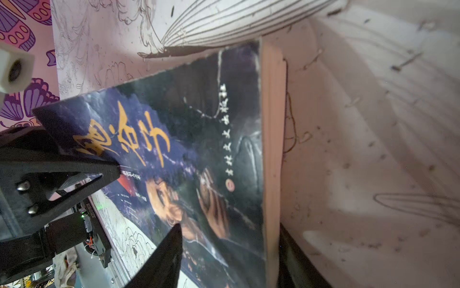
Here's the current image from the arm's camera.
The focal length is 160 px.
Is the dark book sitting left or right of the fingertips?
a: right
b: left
b: left
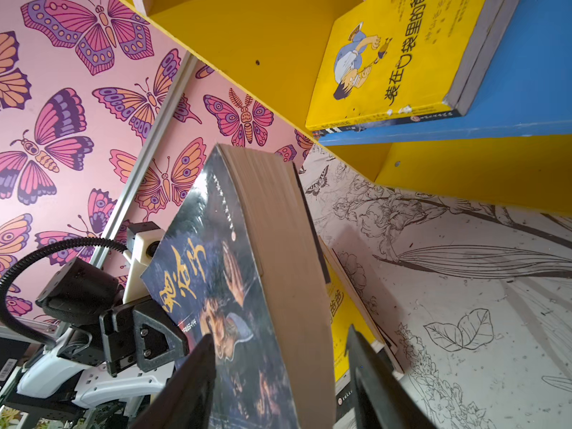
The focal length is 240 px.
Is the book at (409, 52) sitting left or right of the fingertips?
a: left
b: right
b: right
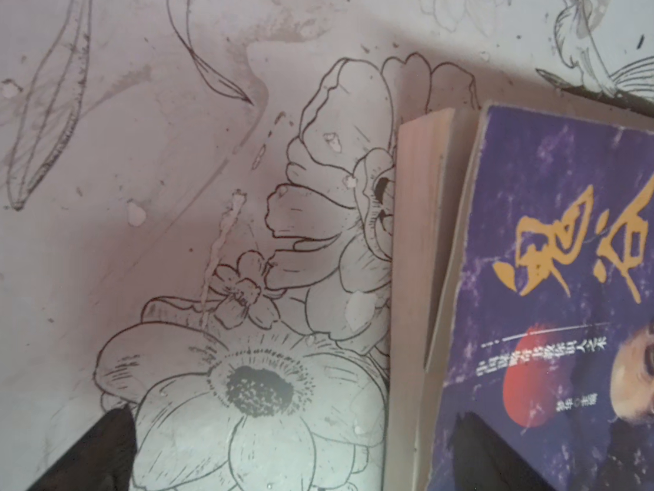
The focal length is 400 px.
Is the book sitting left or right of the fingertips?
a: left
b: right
b: right
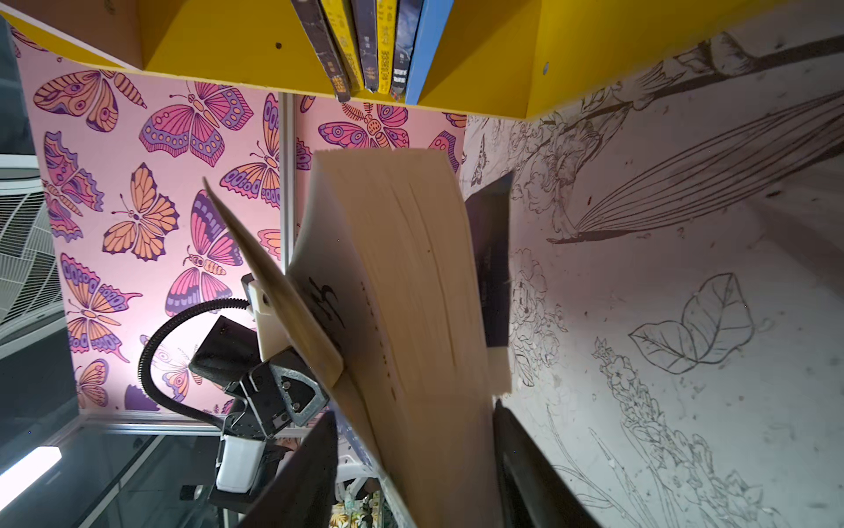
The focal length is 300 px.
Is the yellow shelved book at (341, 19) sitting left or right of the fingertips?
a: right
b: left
b: left
